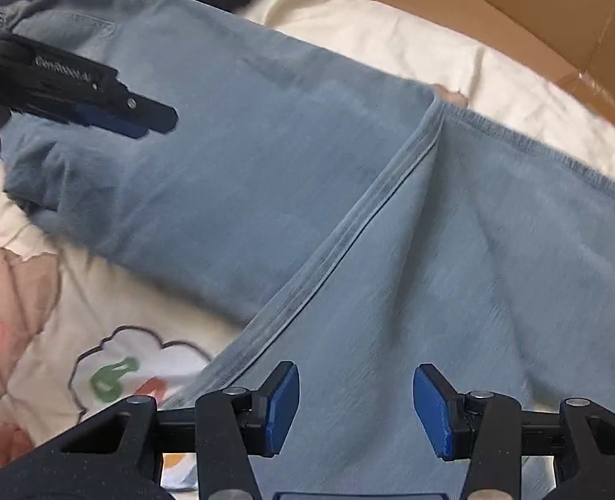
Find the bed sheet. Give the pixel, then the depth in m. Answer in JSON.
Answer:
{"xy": [42, 281], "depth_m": 0.335}

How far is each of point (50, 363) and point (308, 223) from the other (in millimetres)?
234

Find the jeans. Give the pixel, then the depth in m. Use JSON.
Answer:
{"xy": [344, 198], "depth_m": 0.329}

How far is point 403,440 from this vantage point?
246 mm

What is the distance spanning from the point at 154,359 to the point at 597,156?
0.409 meters

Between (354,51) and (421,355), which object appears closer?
(421,355)

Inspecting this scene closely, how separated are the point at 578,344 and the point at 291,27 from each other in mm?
418

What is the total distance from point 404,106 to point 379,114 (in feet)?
0.079

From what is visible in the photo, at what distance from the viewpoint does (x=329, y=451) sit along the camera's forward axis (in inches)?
9.77

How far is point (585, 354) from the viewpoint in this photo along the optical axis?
9.87 inches

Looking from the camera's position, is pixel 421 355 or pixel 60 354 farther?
pixel 60 354

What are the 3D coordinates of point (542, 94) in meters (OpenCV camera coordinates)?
(0.229, -0.159, 0.372)

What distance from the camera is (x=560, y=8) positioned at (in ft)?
1.276

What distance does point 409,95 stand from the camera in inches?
14.44

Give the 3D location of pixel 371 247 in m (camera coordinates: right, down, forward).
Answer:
(0.045, -0.002, 0.307)

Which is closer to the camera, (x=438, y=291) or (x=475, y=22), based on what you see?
(x=438, y=291)

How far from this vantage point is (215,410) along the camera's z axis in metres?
0.085

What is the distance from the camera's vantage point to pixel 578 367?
0.810 ft

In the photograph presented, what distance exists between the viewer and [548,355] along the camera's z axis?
25.5 cm
